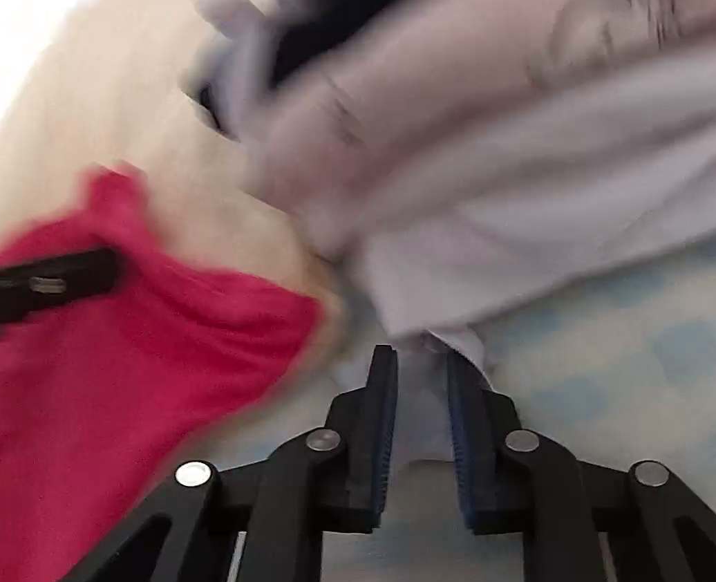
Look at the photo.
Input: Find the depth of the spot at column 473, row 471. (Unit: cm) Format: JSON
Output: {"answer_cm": 7.5}
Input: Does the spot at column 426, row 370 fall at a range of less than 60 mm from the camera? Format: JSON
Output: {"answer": false}
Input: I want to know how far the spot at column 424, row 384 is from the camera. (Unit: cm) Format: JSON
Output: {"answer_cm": 10.8}
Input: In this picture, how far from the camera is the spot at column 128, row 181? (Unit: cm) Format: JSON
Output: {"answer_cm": 15.9}
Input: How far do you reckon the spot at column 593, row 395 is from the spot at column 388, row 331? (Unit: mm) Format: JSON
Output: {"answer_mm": 58}
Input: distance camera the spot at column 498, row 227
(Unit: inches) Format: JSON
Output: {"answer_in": 3.8}
